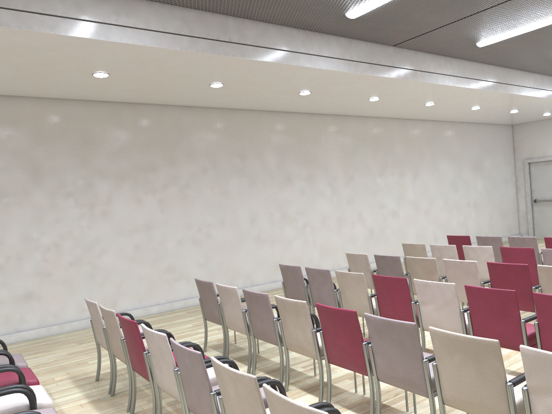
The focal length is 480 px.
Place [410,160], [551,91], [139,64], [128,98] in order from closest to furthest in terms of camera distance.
[139,64] < [128,98] < [551,91] < [410,160]

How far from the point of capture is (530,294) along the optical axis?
493 centimetres

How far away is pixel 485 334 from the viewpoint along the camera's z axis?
4027 millimetres

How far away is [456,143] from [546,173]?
10.9 ft

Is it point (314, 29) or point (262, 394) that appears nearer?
point (262, 394)

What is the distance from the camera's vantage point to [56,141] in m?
7.18

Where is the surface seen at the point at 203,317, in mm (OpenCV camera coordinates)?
(-861, 1304, 5676)

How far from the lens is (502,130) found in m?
14.4

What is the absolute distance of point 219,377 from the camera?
260cm

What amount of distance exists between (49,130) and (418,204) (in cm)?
858

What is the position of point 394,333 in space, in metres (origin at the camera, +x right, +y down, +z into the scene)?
(0.78, 0.84, 3.17)

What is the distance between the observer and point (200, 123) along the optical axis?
28.1ft

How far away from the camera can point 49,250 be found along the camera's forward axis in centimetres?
707

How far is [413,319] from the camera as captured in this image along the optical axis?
15.4ft

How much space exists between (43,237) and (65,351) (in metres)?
1.83

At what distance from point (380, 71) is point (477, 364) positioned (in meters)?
5.51

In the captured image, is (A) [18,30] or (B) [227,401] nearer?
(B) [227,401]

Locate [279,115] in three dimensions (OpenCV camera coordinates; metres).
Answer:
(0.07, -1.86, 9.60)

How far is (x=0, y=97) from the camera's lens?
6771mm

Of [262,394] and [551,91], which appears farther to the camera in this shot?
[551,91]

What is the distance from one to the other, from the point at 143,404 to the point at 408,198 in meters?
8.99

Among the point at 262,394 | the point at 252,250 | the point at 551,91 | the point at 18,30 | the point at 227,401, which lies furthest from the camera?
the point at 551,91

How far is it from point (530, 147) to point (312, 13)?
36.4ft
